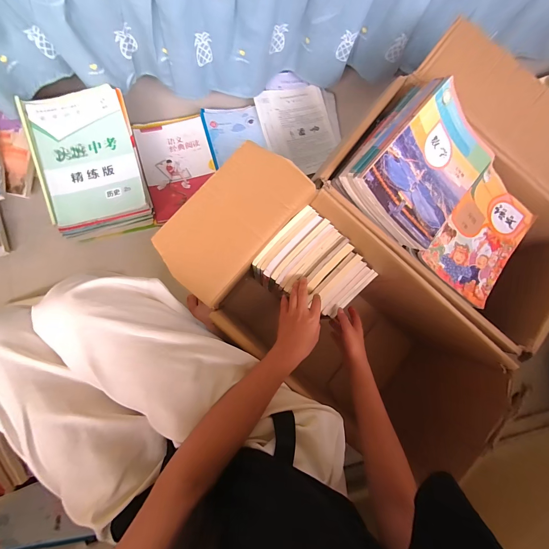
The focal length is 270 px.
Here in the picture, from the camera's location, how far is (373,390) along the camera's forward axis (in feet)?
1.485

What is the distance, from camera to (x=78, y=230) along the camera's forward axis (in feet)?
2.074

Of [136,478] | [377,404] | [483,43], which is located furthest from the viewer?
[483,43]

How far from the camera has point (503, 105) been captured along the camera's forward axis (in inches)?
22.01

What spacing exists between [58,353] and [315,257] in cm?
43.8

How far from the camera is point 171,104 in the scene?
0.808 metres

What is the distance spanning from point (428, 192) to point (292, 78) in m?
0.593

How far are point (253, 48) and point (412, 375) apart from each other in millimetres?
928

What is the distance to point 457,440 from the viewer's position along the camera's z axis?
0.613 metres

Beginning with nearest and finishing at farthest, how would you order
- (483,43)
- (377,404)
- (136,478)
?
(136,478), (377,404), (483,43)

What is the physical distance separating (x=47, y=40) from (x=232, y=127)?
41.5 cm

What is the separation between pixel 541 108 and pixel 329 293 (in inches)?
22.30

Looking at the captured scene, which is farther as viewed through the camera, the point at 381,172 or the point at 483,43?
the point at 483,43

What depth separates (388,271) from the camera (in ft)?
1.903

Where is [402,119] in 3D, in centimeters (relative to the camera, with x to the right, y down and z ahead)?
(23.1, -28.0, 48.7)

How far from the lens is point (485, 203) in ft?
1.933

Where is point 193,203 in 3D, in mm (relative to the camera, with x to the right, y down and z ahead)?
(-134, -117, 442)

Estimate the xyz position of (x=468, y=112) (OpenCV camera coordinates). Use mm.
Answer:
(407, -340, 566)

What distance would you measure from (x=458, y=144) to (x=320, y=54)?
0.436 meters

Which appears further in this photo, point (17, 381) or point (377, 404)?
point (377, 404)

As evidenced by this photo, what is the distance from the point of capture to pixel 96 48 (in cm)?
56.4

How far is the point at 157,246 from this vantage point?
0.432 meters

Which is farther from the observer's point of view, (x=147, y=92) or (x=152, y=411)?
(x=147, y=92)
